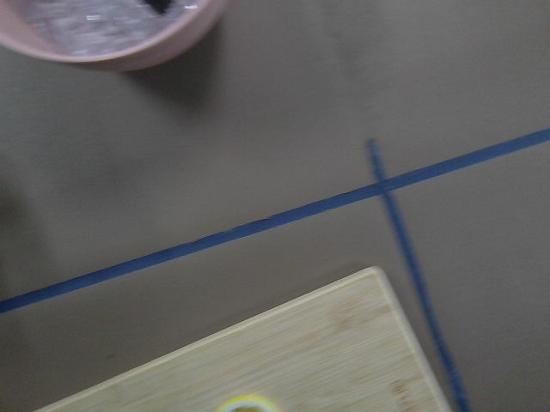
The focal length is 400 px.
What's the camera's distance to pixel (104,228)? 334 millimetres
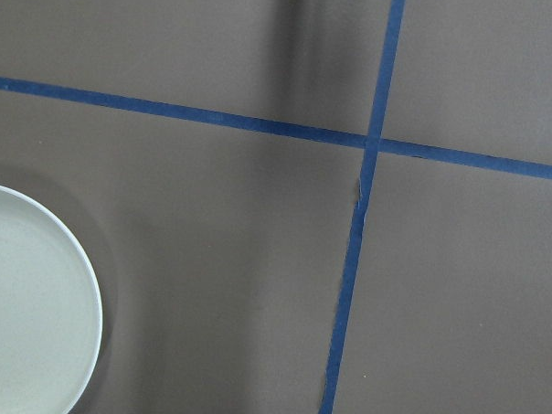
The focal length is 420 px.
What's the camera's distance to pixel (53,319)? 334 millimetres
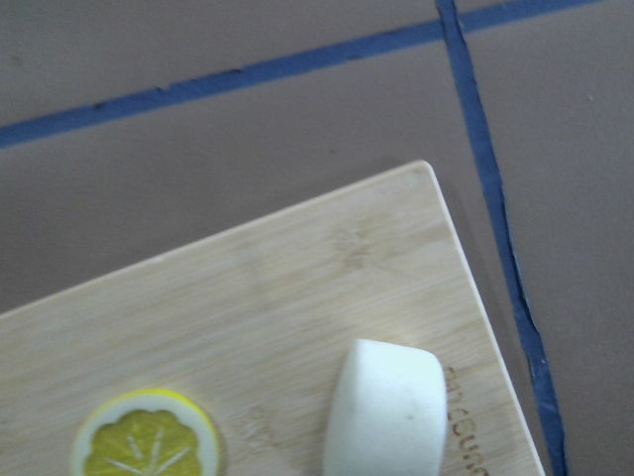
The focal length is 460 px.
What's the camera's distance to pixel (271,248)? 192 millimetres
